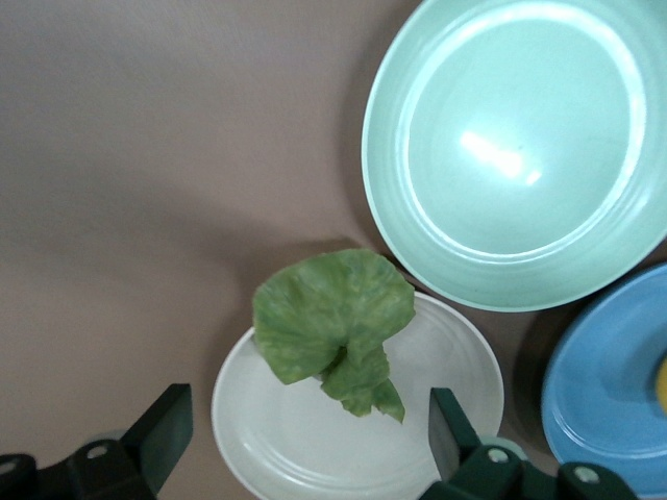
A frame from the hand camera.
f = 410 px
Relative to the hand, does the beige plate at <448, 365> fall on the left or right? Use a full sentence. -> The lateral correction needed for the beige plate at <448, 365> is to the right.
what's the forward distance to the beige plate at <448, 365> from the fingertips along the approach axis
Roughly is fine. Use a full sentence. -> The approach depth from the fingertips to the beige plate at <448, 365> is about 11 centimetres.
quick one: wrist camera frame, up or down for the fingers to point at the lettuce at <335, 323>
Use a full sentence. -> In my own camera frame, to point at the lettuce at <335, 323> I have to go up.
